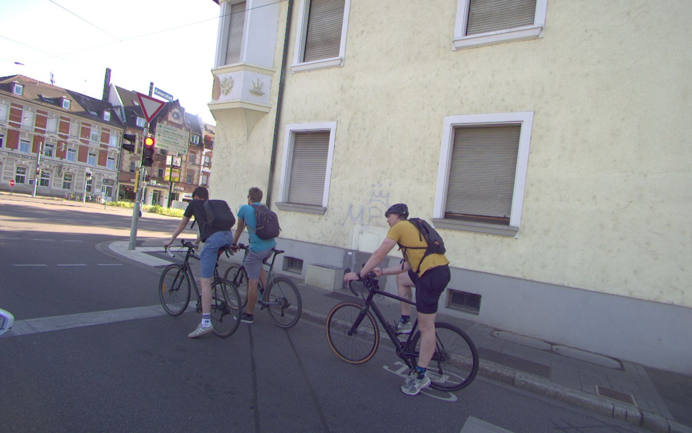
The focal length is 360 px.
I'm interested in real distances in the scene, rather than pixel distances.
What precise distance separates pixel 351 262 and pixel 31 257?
6691 mm

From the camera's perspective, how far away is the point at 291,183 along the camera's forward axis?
893 cm

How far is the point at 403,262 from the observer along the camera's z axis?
394cm

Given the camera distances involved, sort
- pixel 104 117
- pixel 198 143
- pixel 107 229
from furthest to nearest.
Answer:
pixel 198 143
pixel 104 117
pixel 107 229

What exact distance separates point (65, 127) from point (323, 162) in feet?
184

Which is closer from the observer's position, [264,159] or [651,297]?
[651,297]

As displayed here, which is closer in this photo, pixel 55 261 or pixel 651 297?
pixel 651 297

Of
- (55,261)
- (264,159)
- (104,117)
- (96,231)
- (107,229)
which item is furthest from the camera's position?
(104,117)

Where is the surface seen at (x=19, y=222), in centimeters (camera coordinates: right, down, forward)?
(-1201, -13, 1302)

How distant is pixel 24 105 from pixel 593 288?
200ft

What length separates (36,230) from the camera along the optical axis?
37.9ft

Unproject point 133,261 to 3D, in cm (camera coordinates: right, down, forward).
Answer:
(-524, 82, 869)

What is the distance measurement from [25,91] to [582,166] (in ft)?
205

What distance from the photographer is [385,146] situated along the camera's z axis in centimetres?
746

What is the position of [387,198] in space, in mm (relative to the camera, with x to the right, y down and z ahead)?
(827, -539, 7346)

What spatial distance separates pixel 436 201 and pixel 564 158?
2.20 metres

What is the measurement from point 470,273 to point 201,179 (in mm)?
67884

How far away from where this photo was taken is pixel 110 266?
7.71 meters

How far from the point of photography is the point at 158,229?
1834 centimetres

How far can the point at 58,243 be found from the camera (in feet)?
32.1

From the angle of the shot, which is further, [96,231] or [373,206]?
[96,231]

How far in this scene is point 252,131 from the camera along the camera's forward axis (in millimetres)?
9519

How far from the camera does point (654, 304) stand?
16.6ft
